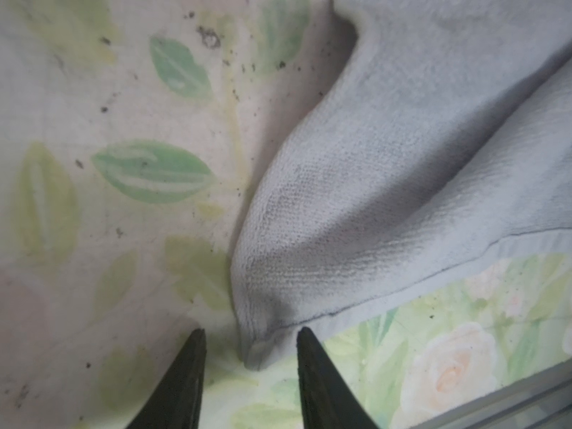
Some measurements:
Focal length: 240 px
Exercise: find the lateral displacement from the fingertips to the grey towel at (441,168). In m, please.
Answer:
Right by 0.08 m.
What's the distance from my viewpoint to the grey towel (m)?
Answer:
0.10 m.
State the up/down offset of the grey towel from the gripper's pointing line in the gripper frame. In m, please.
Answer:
Up by 0.06 m.
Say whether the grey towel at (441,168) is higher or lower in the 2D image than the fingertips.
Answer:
Higher.
